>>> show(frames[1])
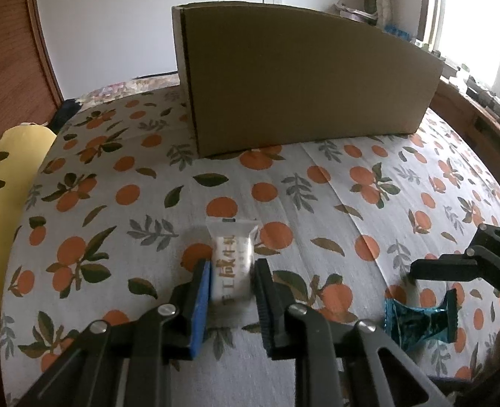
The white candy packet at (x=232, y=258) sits 118 mm from the camera.
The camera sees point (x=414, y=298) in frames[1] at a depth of 118 mm.
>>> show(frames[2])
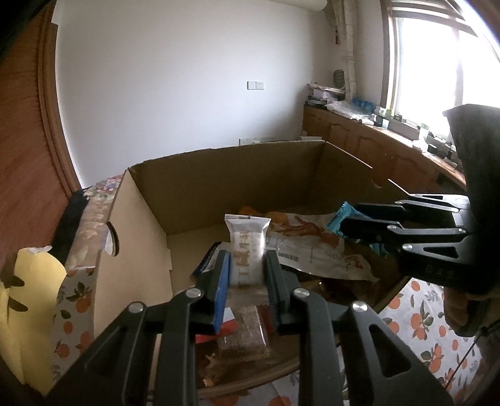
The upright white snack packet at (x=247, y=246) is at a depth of 120 mm.
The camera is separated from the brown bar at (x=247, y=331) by 147 mm.
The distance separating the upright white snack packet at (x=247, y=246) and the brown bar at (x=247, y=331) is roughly 90 mm.
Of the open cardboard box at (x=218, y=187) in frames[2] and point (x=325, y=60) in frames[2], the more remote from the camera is point (x=325, y=60) in frames[2].
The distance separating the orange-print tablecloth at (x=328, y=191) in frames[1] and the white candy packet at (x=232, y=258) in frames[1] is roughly 99 mm.
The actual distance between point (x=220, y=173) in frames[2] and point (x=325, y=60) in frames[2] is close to 2309 mm.
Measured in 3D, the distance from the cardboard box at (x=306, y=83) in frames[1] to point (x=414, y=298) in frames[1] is 178 mm.
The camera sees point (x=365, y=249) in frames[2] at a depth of 235 mm.
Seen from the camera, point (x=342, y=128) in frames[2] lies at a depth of 1491 mm.
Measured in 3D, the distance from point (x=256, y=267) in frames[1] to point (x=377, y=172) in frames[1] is 159 mm.
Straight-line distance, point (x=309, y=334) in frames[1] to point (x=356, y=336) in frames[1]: 17 mm.
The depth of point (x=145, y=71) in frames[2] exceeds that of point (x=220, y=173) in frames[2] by 919 mm.
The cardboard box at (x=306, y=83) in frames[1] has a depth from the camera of 159 mm.
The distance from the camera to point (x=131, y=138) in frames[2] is 1483 mm.
